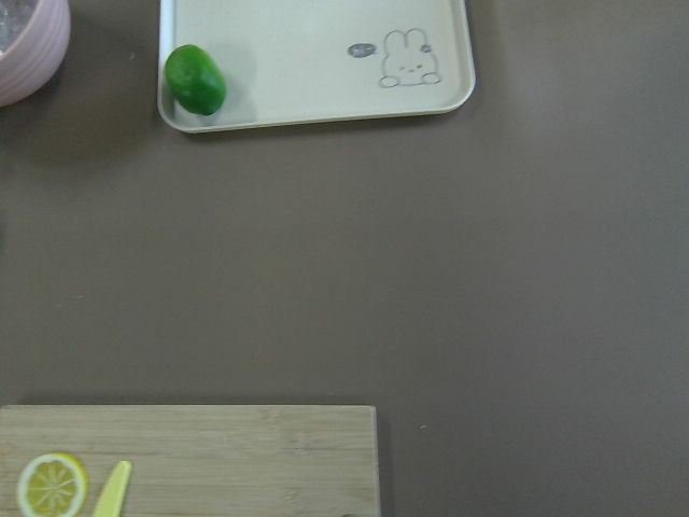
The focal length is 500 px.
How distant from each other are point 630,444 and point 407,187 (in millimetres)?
285

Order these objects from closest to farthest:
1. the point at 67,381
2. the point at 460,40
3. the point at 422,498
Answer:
the point at 422,498 < the point at 67,381 < the point at 460,40

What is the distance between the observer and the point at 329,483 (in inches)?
16.01

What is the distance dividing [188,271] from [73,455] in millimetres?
181

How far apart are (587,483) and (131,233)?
1.489 feet

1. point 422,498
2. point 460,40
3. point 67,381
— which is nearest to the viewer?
point 422,498

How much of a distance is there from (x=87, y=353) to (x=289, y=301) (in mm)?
189

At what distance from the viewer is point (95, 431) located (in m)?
0.426

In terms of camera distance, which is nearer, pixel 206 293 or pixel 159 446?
pixel 159 446

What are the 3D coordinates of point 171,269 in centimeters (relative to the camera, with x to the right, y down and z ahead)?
(-16.1, 0.8, 46.5)

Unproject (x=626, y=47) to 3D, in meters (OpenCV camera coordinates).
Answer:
(0.271, -0.206, 0.481)

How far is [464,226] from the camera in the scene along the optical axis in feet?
1.493

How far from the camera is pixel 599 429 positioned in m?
0.411

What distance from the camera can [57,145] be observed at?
1.643ft

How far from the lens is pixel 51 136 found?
50.4 cm

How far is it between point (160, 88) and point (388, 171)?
0.243 m

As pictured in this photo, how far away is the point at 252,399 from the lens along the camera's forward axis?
436 millimetres

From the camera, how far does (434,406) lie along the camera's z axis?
1.391ft

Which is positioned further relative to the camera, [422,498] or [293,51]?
[293,51]

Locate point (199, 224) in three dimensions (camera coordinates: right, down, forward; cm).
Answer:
(-13.7, -3.5, 47.3)

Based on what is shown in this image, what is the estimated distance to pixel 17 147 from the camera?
1.653 ft

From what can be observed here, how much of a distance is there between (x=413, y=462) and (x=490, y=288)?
16.2cm

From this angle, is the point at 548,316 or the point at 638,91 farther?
the point at 638,91
